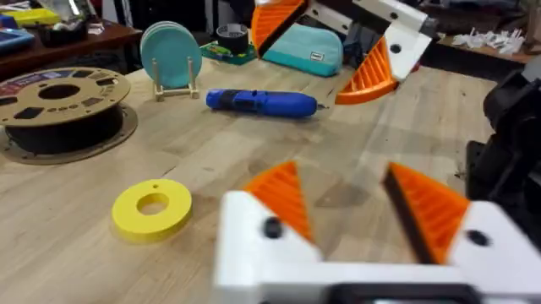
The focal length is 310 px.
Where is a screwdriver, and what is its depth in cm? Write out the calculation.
Pixel: (260, 102)
Edge pixels: (206, 98), (317, 107)
Span in pixels = sqrt((317 - 206)**2 + (107 - 98)**2) = 111 px
Physical span ~ 20.3 cm
Distance from the camera = focal length * physical span / span in pixels = 310 * 20.3 / 111 = 56.7 cm
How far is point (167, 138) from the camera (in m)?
0.500
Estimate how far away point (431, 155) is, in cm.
50.8
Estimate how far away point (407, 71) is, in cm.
28.1
